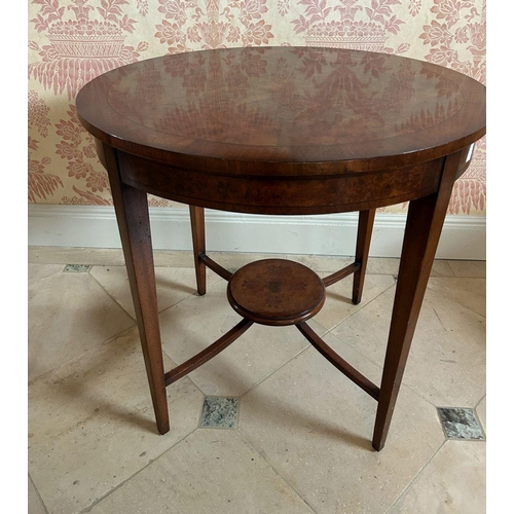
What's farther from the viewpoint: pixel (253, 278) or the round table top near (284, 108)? Pixel (253, 278)
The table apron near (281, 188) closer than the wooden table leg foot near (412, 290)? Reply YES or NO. YES
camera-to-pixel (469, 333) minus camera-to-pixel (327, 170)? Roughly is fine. 775 millimetres
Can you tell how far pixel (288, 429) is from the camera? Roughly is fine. 1466 millimetres
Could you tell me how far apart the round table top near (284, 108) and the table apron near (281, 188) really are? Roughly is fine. 208 millimetres
